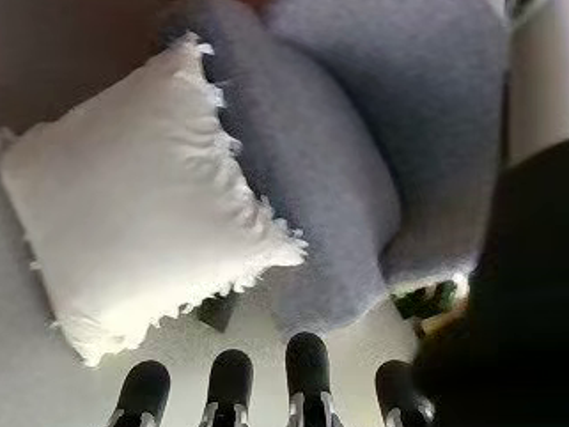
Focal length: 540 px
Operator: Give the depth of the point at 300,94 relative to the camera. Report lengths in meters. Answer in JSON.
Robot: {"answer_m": 0.959}
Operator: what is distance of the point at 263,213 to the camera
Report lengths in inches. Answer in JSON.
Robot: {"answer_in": 30.7}
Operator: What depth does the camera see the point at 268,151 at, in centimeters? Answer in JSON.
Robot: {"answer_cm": 83.0}
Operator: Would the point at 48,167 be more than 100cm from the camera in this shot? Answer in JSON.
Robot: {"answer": false}
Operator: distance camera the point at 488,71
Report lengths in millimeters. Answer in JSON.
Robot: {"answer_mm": 1228}
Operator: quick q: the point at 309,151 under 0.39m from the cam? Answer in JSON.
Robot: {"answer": false}
